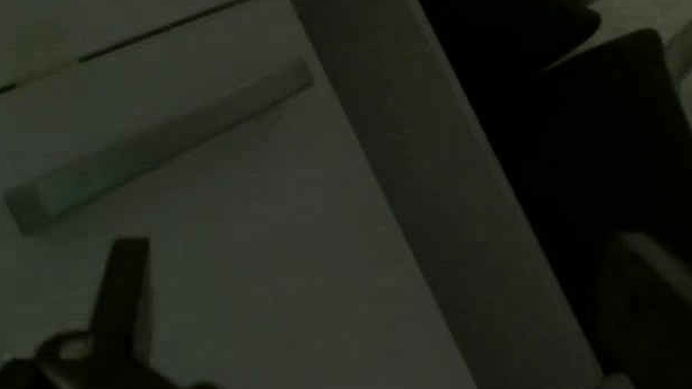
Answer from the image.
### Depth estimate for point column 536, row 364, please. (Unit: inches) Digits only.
14.9

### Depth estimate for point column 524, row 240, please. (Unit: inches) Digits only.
14.9

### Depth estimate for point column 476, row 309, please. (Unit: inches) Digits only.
14.6

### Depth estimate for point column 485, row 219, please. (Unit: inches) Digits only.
14.6

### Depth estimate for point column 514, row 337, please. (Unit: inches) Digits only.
14.8

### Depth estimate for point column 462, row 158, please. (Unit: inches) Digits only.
14.5

